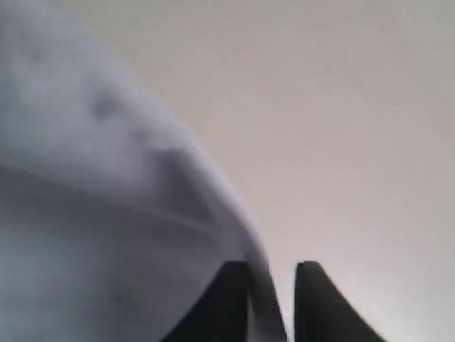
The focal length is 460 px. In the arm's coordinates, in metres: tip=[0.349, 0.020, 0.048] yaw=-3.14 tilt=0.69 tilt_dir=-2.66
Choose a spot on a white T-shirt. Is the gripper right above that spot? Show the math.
White T-shirt: at (75, 240)
Spot straight below the gripper: (152, 237)
Error right in the picture ≈ -0.027 m
Error up in the picture ≈ 0.002 m
Picture right, in the arm's axes = (cos(yaw), sin(yaw)) = (cos(-3.14), sin(-3.14)) = (-1.000, -0.002)
Picture up, in the arm's axes = (-sin(yaw), cos(yaw)) = (0.002, -1.000)
Move = error right × picture right + error up × picture up = -0.027 × (-1.000, -0.002) + 0.002 × (0.002, -1.000) = (0.027, -0.002) m
Target = tip + move = (0.349, 0.020) + (0.027, -0.002) = (0.376, 0.018) m
Length of the move = √(0.027² + (-0.002)²) = 0.027 m
Lined up (within 0.02 m)? 0.027 ≥ 0.02, so no
